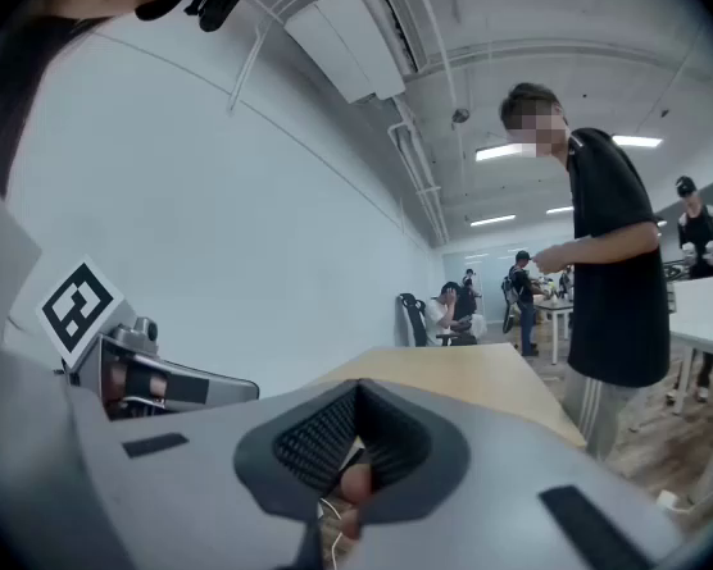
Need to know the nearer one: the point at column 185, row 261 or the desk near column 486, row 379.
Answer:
point at column 185, row 261
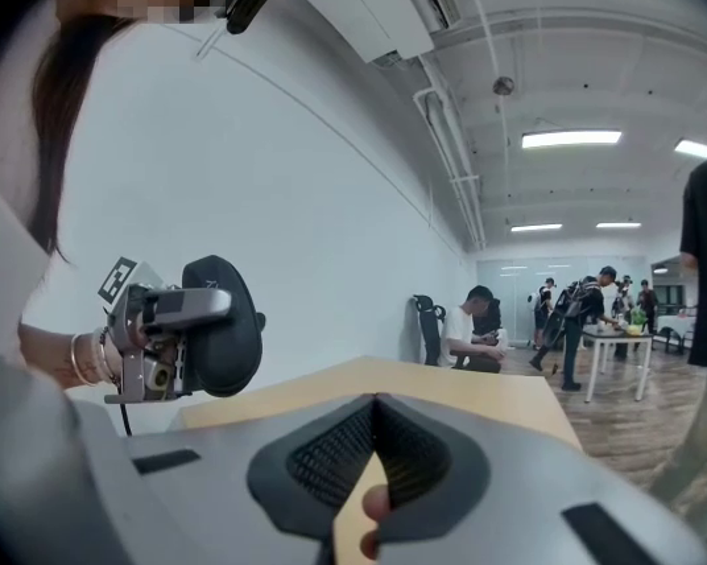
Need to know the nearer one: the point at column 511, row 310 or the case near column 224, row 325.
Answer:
case near column 224, row 325
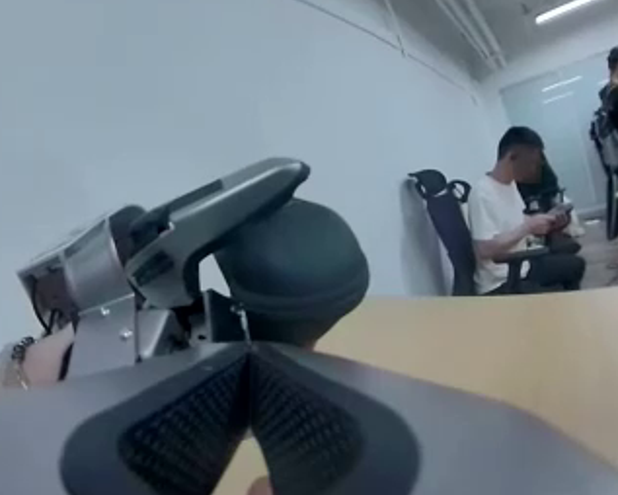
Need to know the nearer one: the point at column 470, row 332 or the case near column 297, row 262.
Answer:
case near column 297, row 262
